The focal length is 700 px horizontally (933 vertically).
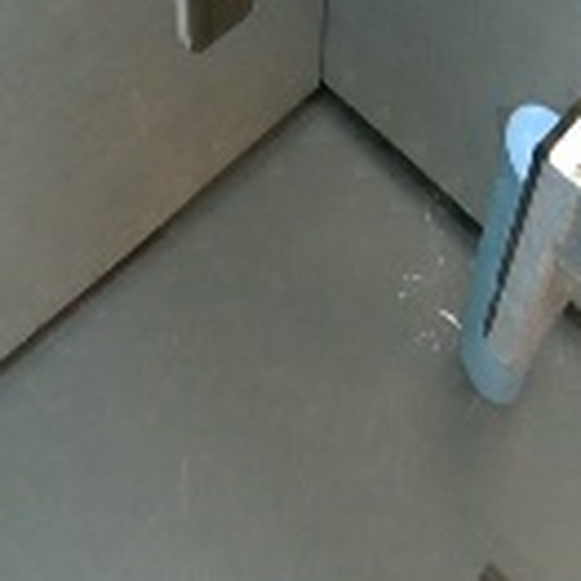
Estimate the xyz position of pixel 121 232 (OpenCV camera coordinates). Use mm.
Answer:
(-85, -22, 355)

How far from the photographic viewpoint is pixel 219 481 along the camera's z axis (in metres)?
0.306

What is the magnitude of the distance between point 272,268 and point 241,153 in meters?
0.065

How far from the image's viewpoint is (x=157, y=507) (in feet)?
0.987

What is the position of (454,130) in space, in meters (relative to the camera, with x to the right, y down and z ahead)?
(0.087, -0.064, 0.366)

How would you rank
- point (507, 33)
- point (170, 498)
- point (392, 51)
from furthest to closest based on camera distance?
point (392, 51)
point (507, 33)
point (170, 498)

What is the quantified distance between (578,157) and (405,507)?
213 mm

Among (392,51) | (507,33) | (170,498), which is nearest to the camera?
(170,498)

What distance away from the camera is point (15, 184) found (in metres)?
0.328

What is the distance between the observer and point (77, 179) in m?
0.342

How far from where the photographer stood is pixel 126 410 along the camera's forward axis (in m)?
0.323

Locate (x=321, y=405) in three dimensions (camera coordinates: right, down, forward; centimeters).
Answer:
(1.5, 4.0, 32.3)

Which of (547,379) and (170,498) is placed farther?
(547,379)

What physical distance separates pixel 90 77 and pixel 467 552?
242 mm

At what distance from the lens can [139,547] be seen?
293mm

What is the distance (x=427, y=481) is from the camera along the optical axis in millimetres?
304

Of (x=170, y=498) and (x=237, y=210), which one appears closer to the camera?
(x=170, y=498)

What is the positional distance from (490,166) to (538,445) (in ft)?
0.361

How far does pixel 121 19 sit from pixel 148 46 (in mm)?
16

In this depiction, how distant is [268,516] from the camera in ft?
0.979

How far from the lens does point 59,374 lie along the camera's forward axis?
0.332 m

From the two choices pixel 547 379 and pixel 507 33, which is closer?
pixel 547 379

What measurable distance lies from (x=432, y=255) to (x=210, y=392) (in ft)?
0.417
